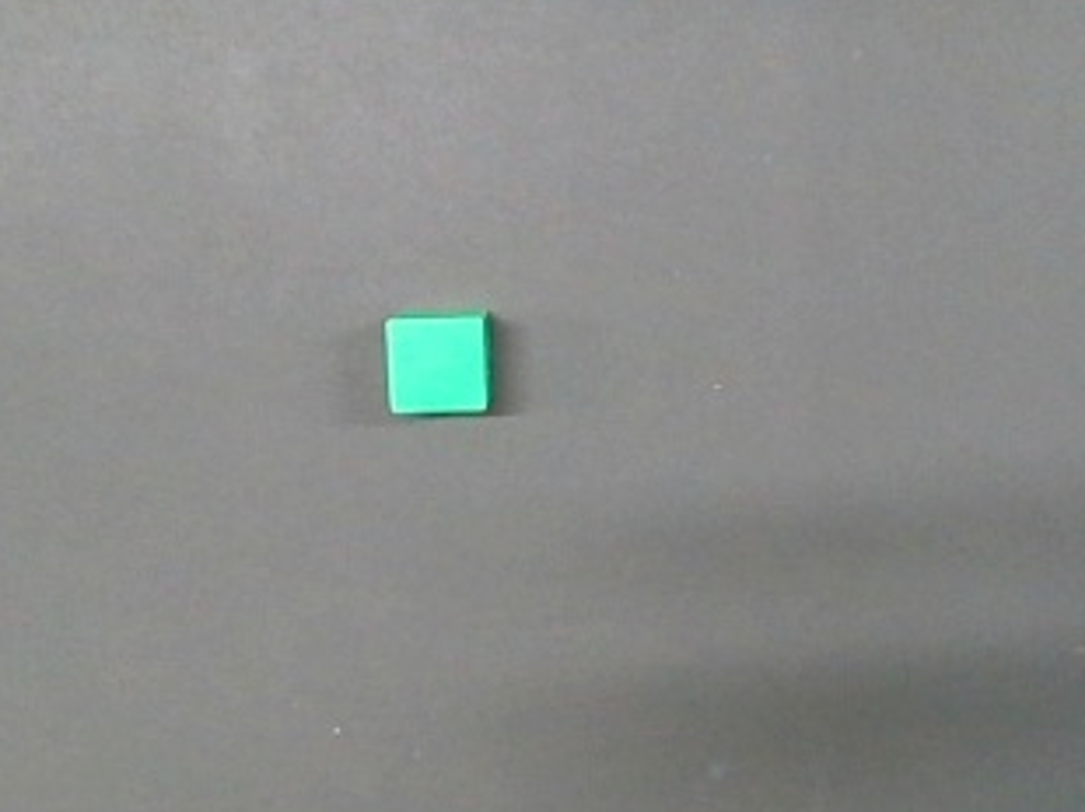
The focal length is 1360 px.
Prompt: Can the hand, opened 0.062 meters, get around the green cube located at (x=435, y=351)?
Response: yes

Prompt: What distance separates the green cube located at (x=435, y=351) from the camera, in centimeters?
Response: That's 50.4 centimeters.

